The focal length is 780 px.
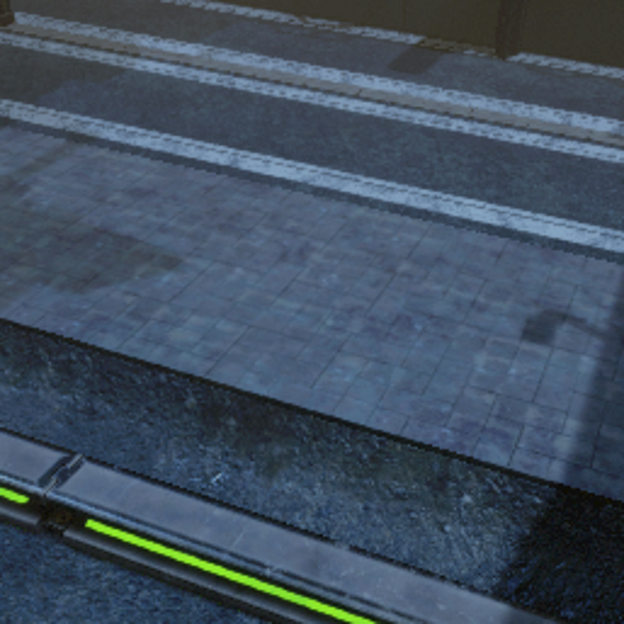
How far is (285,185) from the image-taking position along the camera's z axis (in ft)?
45.3

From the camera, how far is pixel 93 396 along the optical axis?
1000cm

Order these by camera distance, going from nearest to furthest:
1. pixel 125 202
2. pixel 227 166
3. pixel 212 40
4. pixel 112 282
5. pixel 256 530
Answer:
pixel 256 530, pixel 112 282, pixel 125 202, pixel 227 166, pixel 212 40

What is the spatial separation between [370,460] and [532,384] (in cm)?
226

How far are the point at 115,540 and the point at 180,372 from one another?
7.01 ft

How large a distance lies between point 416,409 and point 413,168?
668cm

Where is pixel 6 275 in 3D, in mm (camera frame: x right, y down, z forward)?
(-4167, -410, 11353)

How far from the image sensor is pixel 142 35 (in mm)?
20738

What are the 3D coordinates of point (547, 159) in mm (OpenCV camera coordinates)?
(4503, -2811, 14882)

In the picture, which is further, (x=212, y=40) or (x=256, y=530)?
(x=212, y=40)

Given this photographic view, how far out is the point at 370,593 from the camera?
7.18 metres

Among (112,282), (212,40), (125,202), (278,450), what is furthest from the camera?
(212,40)

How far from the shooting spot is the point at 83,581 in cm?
826

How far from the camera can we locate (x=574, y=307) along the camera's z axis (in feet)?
35.0

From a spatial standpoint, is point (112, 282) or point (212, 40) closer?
point (112, 282)

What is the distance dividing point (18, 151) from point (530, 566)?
1156 centimetres

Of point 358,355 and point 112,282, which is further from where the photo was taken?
point 112,282

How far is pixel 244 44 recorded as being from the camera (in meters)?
20.3

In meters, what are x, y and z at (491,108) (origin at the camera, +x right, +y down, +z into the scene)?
(3.91, -4.25, 17.10)

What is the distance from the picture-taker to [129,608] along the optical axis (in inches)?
313

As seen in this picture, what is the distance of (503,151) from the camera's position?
49.6 feet

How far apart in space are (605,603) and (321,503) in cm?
328

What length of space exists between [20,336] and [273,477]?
12.8 feet
